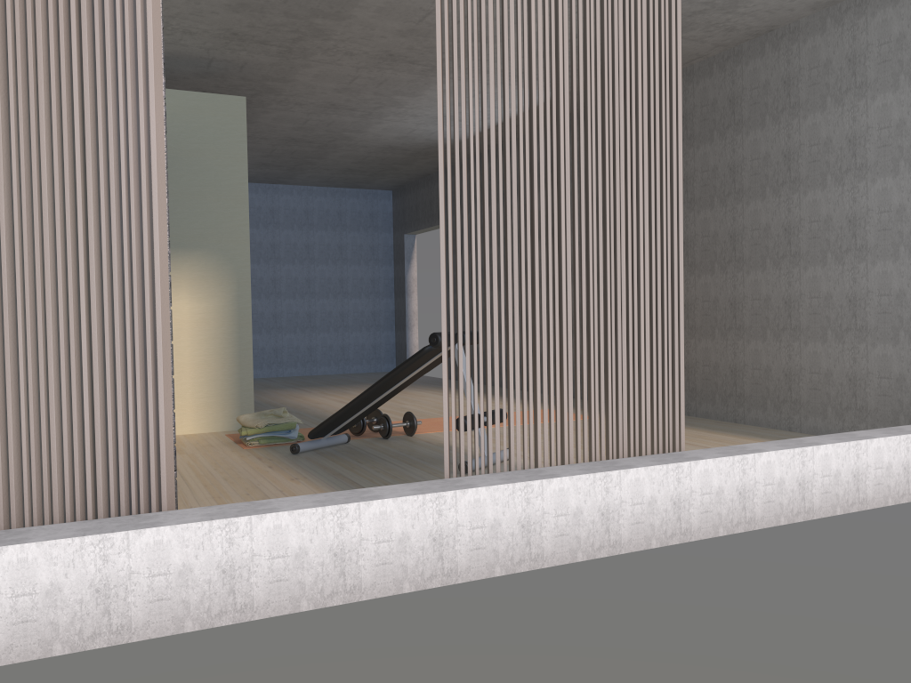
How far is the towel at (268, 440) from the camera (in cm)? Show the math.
Edges: (241, 441), (304, 438)
True span ~ 43.2 cm
Span in the image = sqrt((304 - 241)**2 + (441 - 438)**2) = 63 px
Focal length ~ 790 px
Depth = focal length * true span / span in the image = 790 * 43.2 / 63 = 541.7 cm
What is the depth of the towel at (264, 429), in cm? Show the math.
Edges: (238, 432), (296, 426)
True span ~ 39.4 cm
Span in the image = sqrt((296 - 238)**2 + (432 - 426)**2) = 58 px
Depth = focal length * true span / span in the image = 790 * 39.4 / 58 = 536.7 cm
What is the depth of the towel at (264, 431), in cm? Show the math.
Edges: (238, 431), (297, 429)
True span ~ 40.4 cm
Span in the image = sqrt((297 - 238)**2 + (431 - 429)**2) = 59 px
Depth = focal length * true span / span in the image = 790 * 40.4 / 59 = 540.9 cm
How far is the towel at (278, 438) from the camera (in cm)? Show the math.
Edges: (244, 441), (305, 436)
True span ~ 42.1 cm
Span in the image = sqrt((305 - 244)**2 + (441 - 436)**2) = 61 px
Depth = focal length * true span / span in the image = 790 * 42.1 / 61 = 545.2 cm
